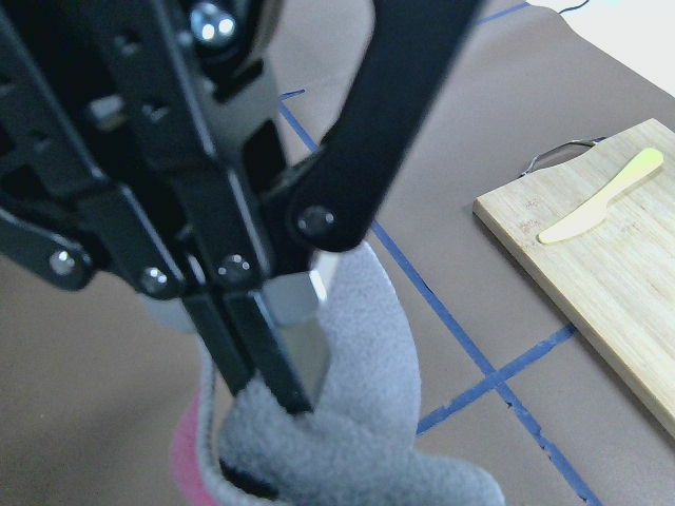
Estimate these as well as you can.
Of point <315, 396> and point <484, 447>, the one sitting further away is point <484, 447>.
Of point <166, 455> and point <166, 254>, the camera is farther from point <166, 455>.
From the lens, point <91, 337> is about 413 millimetres away.
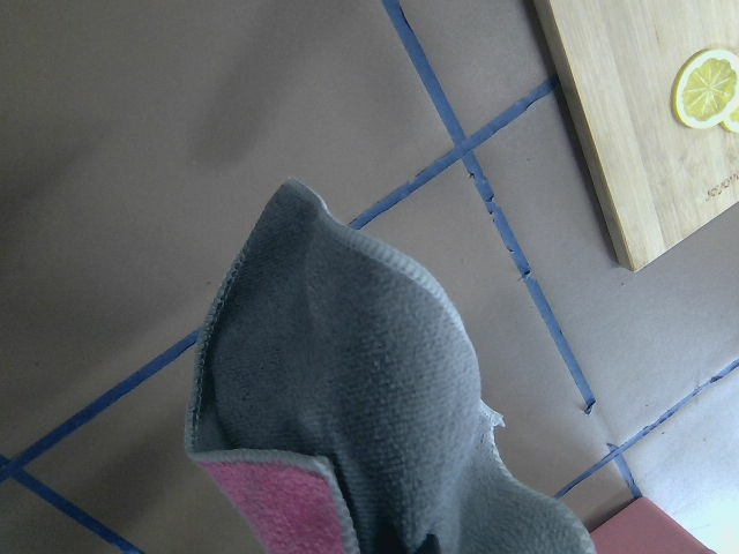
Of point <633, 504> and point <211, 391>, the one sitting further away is point <633, 504>.
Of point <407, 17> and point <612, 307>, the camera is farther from point <612, 307>.
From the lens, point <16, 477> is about 382 millimetres away.
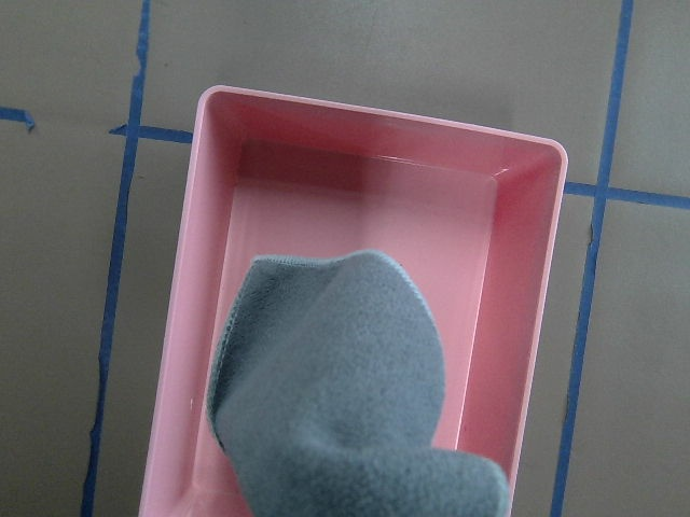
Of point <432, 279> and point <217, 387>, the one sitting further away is point <432, 279>.
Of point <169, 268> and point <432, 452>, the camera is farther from point <169, 268>.
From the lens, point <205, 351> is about 409 millimetres away.
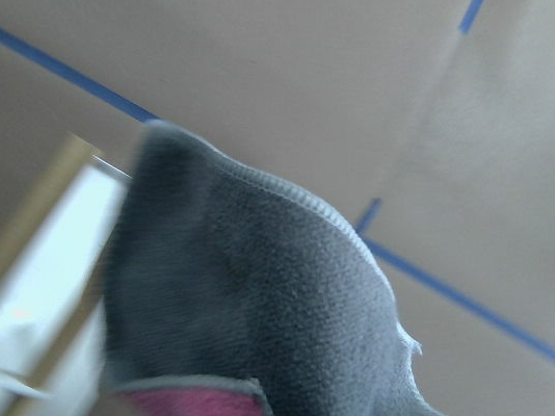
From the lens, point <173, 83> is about 376 millimetres away.
